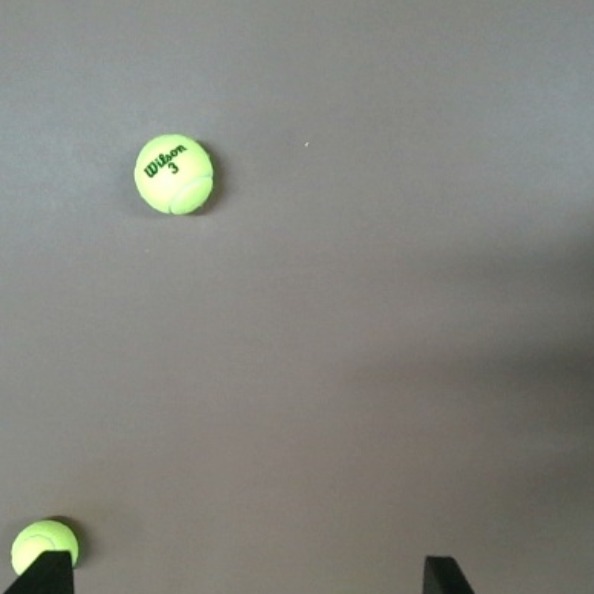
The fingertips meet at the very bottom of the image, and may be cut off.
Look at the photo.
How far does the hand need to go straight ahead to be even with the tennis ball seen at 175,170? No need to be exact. 36 centimetres.
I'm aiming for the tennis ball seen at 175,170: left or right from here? Left.
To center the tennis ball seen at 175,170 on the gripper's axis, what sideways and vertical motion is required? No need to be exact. Left: 8 centimetres, up: 20 centimetres.
